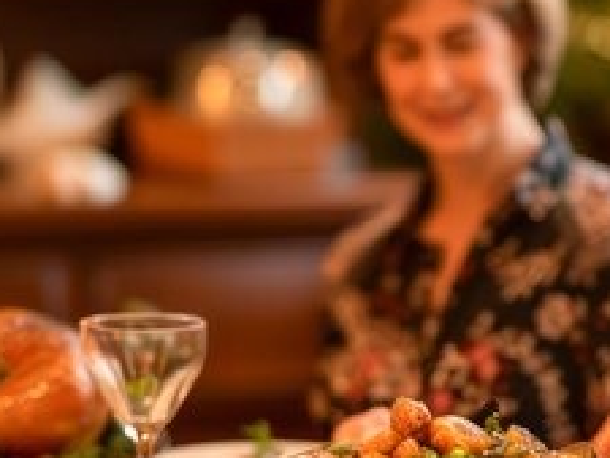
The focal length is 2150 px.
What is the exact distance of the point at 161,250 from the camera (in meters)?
4.58

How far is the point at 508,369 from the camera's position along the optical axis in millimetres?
2641

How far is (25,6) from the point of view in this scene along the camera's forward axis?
16.7 ft

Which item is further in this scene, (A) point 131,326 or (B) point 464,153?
(B) point 464,153

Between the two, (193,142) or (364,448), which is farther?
(193,142)

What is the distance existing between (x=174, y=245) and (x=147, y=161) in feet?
1.24

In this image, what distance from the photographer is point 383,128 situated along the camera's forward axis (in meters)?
5.43

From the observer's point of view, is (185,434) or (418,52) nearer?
(418,52)

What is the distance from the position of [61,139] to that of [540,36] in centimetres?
207

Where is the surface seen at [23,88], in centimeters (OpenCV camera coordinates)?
(-62, -31, 484)

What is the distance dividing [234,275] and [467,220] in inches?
71.1

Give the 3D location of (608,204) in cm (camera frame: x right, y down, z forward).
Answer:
(38, -3, 269)

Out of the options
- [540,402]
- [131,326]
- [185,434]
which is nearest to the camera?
[131,326]

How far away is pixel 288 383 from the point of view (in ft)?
15.5

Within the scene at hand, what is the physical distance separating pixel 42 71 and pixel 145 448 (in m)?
3.30

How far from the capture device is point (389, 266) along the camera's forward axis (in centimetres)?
290

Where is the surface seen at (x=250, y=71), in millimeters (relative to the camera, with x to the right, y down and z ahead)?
(-117, -342, 4713)

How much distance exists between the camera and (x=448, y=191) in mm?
2910

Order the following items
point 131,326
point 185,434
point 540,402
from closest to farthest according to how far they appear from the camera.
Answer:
point 131,326, point 540,402, point 185,434

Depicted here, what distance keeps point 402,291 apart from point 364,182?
6.09 ft

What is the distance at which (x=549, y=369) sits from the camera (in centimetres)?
263

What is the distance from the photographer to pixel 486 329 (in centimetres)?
269

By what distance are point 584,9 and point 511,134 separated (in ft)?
7.70
